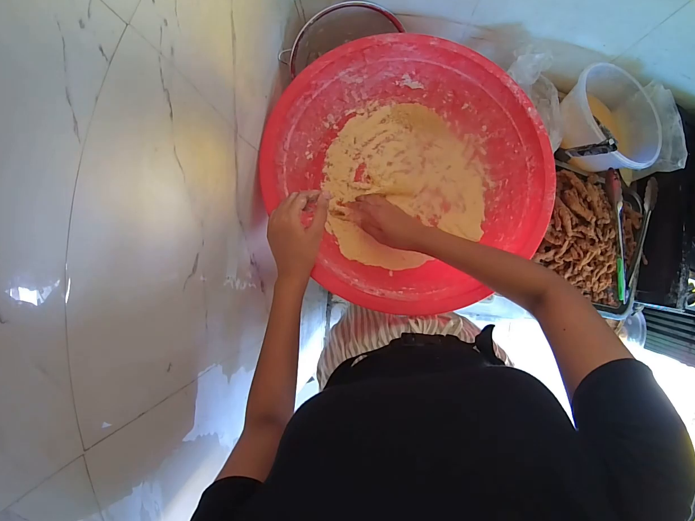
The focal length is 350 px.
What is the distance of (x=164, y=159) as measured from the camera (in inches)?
10.25

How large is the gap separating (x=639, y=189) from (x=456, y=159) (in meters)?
0.461

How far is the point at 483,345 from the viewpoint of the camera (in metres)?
0.385

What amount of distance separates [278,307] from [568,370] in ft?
1.139

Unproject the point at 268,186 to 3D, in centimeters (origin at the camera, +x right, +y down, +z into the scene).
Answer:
(-11.3, -10.8, 48.2)

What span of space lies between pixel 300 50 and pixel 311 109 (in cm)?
11.0

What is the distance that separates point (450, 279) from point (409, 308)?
10.9 centimetres

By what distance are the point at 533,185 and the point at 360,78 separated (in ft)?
1.120

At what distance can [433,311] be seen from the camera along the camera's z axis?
1.538ft

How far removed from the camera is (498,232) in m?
0.550

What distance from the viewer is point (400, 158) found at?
624 mm

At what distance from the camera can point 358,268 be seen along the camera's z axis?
57.2 centimetres

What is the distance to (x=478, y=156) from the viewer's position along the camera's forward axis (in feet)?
2.008

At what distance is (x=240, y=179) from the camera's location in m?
0.444

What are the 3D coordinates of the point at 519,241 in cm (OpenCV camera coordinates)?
(26.1, -3.2, 48.2)

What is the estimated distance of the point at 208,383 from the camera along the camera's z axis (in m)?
0.385

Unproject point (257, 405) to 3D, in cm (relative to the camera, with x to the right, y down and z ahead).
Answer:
(-11.7, 18.3, 40.5)

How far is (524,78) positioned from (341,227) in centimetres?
42.9
